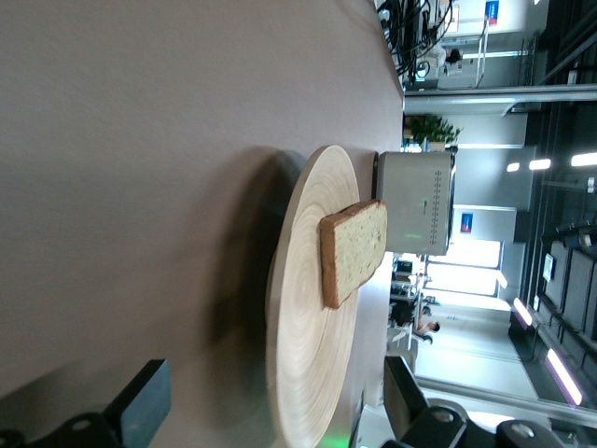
Q: Based on this wrist cam shot, is the bread at pixel <354, 250> left of where the TCP is now?
A: no
Q: Sideways, where's the plate at pixel <312, 309> compared to the fingertips? In mm, please.
A: It comes to 23 millimeters right.
Q: Is the bread at pixel <354, 250> still farther away than 100 millimeters along the line the tool tip is pointing?
A: yes
Q: Give the up/down error between the gripper's forward axis and the bread at pixel <354, 250>, measured in the wrist camera view. In mm, please.
A: Just 11 millimeters up.
Q: how much further forward from fingertips to the plate at pixel <312, 309>
In mm, please.
A: Around 232 millimeters forward.
